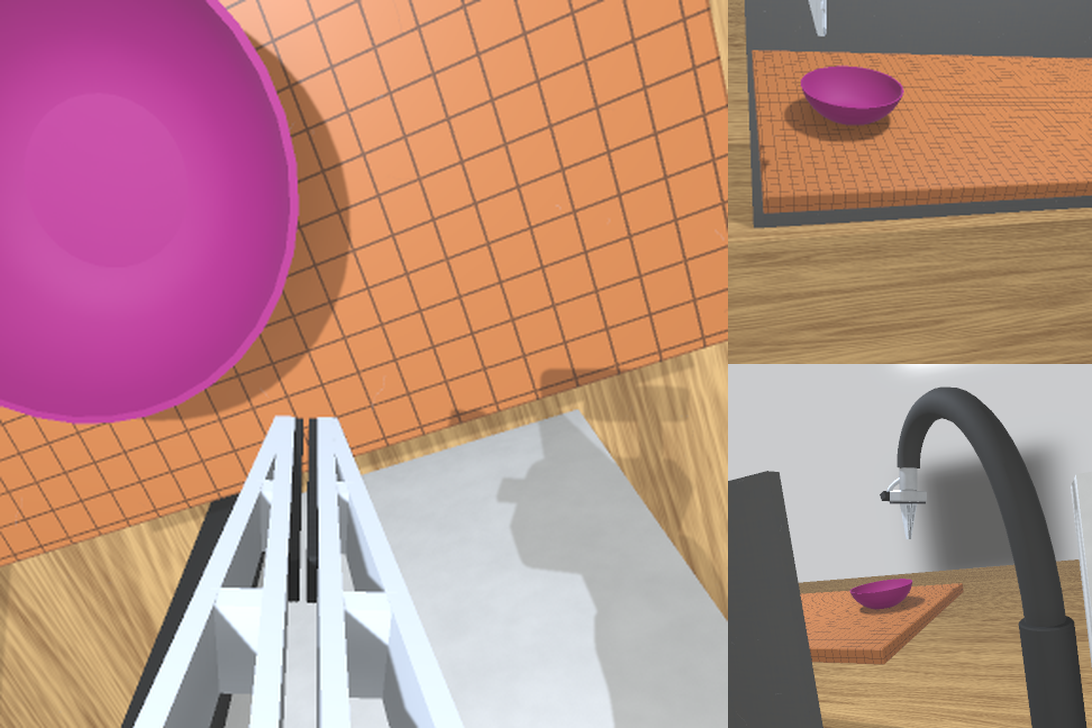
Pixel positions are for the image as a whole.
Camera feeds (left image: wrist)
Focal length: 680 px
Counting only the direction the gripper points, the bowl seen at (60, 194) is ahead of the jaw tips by 7 in.
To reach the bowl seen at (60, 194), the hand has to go left.
